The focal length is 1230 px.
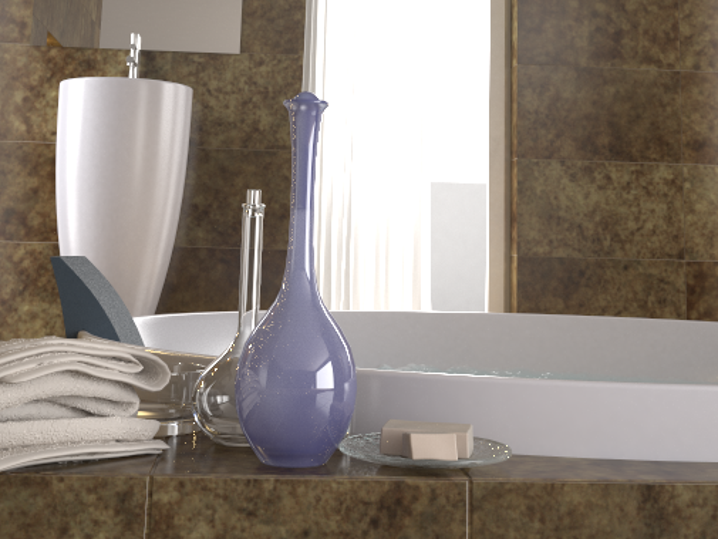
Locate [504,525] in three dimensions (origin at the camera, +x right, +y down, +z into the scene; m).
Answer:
(0.15, 0.26, 1.38)

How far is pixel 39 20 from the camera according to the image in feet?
14.6

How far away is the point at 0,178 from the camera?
446 centimetres

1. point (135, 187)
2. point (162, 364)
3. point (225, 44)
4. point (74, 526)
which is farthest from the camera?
point (225, 44)

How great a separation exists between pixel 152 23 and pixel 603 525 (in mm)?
3468

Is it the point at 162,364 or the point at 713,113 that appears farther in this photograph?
the point at 713,113

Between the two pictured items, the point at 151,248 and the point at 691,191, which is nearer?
the point at 151,248

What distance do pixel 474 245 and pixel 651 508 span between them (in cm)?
585

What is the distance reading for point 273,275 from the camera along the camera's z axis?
455 centimetres

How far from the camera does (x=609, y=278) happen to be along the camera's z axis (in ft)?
15.3

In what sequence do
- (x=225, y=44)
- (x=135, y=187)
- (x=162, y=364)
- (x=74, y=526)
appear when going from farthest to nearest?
(x=225, y=44)
(x=135, y=187)
(x=162, y=364)
(x=74, y=526)

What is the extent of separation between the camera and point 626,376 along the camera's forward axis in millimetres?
3114

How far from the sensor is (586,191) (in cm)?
464

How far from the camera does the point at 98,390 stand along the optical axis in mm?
1407

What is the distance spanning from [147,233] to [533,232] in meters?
1.44

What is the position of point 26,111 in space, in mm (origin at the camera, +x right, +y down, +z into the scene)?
(-1213, -569, 4463)

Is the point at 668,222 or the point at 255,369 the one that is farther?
the point at 668,222

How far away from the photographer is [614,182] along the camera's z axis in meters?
4.65

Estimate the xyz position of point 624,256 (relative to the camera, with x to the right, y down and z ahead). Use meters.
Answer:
(0.99, -0.05, 4.66)

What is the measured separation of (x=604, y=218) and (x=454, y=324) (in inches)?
63.4

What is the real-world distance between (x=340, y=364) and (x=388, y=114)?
3.22 m

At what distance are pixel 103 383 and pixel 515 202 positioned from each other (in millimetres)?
3365

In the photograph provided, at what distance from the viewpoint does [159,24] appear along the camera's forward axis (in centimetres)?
449
